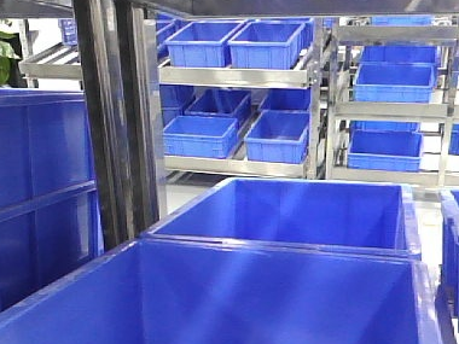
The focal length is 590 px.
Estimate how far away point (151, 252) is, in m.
0.719
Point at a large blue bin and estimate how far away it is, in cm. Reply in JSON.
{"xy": [354, 217], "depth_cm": 112.3}
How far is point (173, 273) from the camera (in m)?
0.718
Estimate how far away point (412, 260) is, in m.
0.652
